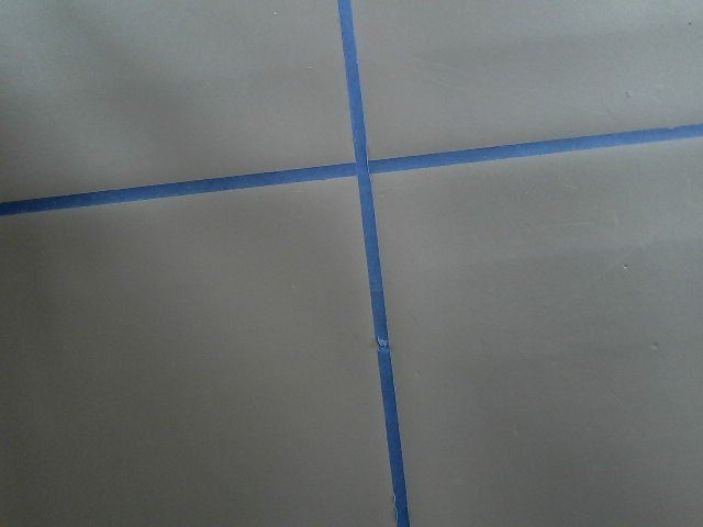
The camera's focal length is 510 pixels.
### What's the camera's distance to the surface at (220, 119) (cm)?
The estimated depth of the surface at (220, 119) from the camera is 38.6 cm.

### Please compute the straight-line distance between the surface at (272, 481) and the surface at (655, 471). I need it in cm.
Measured in 3D, the distance from the surface at (272, 481) to the surface at (655, 471) is 29.2 cm.

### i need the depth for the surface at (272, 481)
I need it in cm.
From the lens, the surface at (272, 481) is about 38.8 cm away.

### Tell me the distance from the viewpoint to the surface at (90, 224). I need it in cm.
The camera is separated from the surface at (90, 224) by 38.6 cm.

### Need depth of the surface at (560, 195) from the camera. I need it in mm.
The surface at (560, 195) is at a depth of 387 mm.

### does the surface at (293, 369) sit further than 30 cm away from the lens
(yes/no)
Yes

